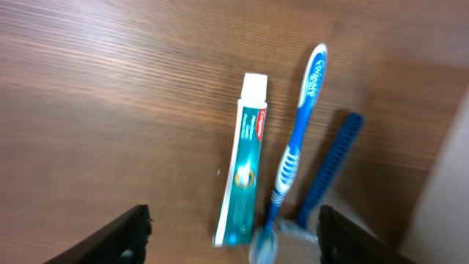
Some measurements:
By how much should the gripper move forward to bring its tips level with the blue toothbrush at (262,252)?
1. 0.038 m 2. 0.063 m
2
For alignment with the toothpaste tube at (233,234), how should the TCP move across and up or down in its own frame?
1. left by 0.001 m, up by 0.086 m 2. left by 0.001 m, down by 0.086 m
2
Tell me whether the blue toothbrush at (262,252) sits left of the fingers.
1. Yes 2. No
2
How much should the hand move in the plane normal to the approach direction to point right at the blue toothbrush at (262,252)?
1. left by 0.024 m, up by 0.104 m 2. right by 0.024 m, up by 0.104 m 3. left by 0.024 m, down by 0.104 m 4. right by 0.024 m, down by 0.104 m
4
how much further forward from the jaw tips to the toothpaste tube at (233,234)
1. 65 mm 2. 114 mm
1
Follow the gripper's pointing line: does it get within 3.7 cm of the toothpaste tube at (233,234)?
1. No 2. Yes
1
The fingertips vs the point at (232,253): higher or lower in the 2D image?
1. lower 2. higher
2
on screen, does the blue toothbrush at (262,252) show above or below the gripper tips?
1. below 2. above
1
